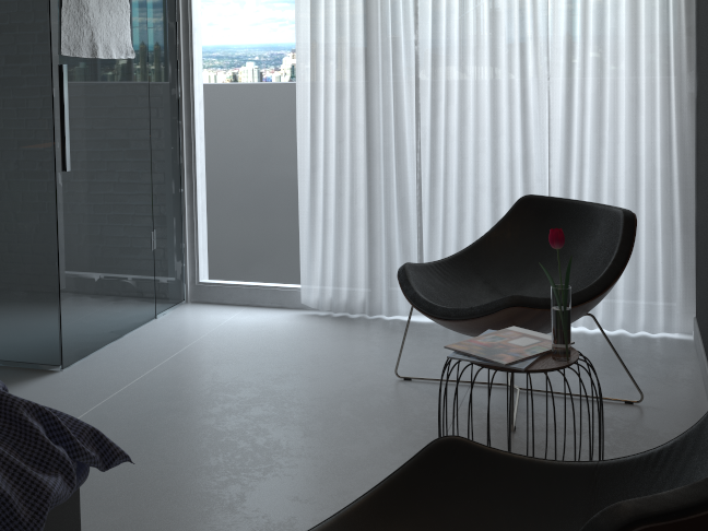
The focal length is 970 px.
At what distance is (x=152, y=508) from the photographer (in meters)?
2.85

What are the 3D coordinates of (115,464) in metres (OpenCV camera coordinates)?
(-0.52, 0.43, 2.14)

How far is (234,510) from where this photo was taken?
9.30ft

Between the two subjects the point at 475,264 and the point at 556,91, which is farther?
the point at 556,91

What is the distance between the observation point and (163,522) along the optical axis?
2.76m

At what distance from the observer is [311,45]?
181 inches

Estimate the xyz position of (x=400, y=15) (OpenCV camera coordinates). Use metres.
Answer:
(0.23, -1.19, 4.52)

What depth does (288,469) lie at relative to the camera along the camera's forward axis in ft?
10.2

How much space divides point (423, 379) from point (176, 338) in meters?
1.25

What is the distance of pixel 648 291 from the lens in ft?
14.7

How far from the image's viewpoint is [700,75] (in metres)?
3.97

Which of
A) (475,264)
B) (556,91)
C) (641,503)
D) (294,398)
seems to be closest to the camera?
(641,503)

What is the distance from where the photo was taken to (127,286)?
179 inches

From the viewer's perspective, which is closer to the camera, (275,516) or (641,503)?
(641,503)

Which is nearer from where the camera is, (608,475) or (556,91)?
(608,475)

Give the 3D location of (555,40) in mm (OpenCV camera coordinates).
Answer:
(918, -1016, 4336)

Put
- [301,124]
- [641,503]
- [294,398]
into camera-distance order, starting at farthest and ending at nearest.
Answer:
[301,124] > [294,398] > [641,503]

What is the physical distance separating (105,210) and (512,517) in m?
2.80

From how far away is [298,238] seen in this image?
16.4 ft

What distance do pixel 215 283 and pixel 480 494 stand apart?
326 centimetres

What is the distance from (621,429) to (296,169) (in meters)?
2.19

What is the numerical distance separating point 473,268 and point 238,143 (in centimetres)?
160

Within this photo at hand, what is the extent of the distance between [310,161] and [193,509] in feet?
7.36
